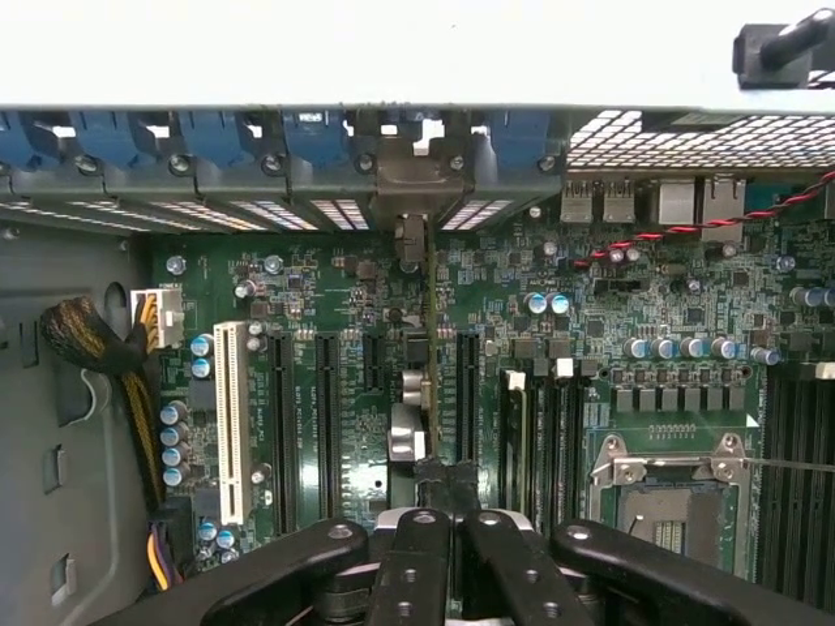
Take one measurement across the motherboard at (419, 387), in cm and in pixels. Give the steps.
Real size ≈ 27.4 cm
Edge pixels: (162, 383), (767, 394)
Size in the image = √((767 - 162)² + (394 - 383)²) = 605 px
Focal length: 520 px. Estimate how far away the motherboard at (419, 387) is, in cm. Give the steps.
Depth = focal length × real size / size in the image = 520 × 27.4 / 605 = 23.6 cm
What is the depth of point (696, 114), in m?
0.079
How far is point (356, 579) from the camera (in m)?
0.094
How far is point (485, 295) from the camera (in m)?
0.226
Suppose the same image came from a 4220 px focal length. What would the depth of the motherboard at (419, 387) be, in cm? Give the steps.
Depth = focal length × real size / size in the image = 4220 × 27.4 / 605 = 191.1 cm
